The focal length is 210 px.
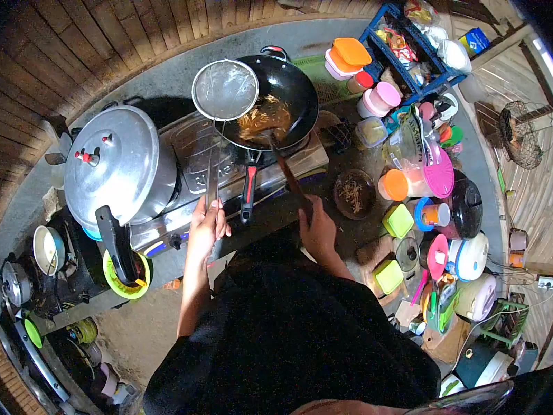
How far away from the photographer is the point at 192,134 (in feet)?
1.983

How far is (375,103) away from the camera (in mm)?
705

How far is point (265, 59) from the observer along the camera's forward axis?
0.598 m

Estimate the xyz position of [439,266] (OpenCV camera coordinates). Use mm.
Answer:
(775, 267, 752)

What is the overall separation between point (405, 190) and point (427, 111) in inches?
13.40

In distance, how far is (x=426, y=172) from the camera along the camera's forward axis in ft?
2.076

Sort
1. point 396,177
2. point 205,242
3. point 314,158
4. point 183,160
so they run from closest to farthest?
point 205,242, point 183,160, point 314,158, point 396,177

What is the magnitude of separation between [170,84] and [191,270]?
62.0 centimetres

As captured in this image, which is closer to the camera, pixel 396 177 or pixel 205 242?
pixel 205 242

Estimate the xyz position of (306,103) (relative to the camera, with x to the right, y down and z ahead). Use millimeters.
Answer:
(99, -334, 617)

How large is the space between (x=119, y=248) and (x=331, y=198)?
68.6 centimetres

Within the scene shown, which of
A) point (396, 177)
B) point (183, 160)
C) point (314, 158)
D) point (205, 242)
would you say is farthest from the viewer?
point (396, 177)

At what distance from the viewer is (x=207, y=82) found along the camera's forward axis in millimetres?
393

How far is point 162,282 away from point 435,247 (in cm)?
116.9

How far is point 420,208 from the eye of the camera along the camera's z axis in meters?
0.719

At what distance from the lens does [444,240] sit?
74.2cm

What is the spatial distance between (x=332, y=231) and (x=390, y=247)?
0.511m

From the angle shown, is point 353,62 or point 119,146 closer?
point 119,146

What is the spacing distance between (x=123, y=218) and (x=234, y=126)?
15.73 inches

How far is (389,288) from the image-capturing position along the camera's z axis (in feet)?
2.292

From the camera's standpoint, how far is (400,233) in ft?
2.401

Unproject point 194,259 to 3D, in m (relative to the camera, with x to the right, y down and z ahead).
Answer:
(-0.139, 0.089, 0.335)
